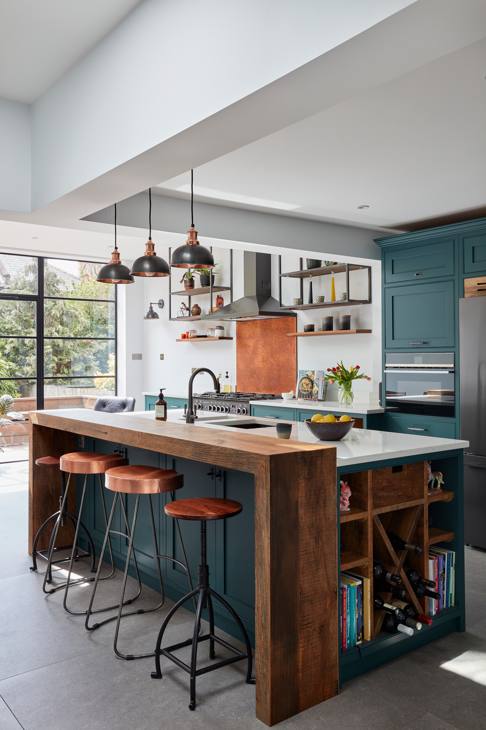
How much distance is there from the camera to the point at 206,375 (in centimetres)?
789

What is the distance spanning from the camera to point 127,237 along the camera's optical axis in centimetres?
650

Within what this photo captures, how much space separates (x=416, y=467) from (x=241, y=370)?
4.67 m

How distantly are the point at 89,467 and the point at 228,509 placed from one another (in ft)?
3.59

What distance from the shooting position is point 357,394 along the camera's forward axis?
18.7 ft

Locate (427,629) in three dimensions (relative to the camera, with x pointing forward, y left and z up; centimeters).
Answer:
(261, -88, -126)

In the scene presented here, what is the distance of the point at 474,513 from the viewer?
420cm

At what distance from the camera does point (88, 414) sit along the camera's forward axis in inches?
147

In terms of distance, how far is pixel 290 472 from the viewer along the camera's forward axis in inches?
81.9

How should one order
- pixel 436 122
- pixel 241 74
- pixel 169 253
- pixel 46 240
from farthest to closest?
1. pixel 169 253
2. pixel 46 240
3. pixel 436 122
4. pixel 241 74

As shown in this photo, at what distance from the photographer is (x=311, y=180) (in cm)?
382

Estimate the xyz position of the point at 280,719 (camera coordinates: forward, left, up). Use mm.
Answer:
(2035, -139, -1315)

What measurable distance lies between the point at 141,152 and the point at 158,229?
1682mm

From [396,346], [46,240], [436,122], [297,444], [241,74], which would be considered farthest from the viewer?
[46,240]

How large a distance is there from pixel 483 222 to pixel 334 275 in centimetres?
182

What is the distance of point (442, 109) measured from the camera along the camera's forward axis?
2.80 m

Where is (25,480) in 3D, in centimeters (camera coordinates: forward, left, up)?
(662, 263, -140)

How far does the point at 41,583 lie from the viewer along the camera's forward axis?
3.40m

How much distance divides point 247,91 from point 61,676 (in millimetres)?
2450

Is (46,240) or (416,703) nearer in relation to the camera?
(416,703)

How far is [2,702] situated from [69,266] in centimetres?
722

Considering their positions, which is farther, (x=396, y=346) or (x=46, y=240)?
(x=46, y=240)
